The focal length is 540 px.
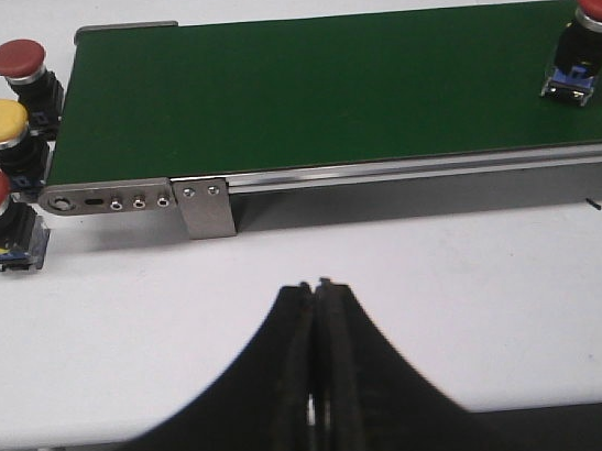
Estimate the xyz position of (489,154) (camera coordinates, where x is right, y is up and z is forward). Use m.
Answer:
(0.123, 0.046, 0.349)

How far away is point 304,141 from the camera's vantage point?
0.355 meters

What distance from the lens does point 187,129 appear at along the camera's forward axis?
1.190ft

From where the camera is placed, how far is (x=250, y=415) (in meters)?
0.070

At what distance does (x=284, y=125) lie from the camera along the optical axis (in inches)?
14.29

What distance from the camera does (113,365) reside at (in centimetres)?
35.1

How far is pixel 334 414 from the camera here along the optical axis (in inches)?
3.11

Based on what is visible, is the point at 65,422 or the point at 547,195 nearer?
the point at 65,422

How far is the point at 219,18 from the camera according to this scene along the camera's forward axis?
21.20 inches

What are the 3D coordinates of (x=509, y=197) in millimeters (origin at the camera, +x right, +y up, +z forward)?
(161, 22, 415)

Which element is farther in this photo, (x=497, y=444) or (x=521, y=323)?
(x=521, y=323)

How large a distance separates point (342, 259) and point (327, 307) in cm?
28.3

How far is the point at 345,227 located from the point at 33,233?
21.7cm

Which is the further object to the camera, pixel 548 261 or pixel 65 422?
pixel 548 261

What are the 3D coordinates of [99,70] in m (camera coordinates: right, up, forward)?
(-0.147, 0.113, 0.395)

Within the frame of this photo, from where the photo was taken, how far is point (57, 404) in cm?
33.9

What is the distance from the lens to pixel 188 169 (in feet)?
1.129

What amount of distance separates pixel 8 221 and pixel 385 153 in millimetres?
245

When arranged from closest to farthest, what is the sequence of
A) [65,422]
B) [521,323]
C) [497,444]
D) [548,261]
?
1. [497,444]
2. [65,422]
3. [521,323]
4. [548,261]

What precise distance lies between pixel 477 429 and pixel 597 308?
0.350 metres

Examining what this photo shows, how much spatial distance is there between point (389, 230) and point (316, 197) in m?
0.062

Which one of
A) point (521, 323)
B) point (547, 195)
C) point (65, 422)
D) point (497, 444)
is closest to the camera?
point (497, 444)

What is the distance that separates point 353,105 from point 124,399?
24.0 centimetres
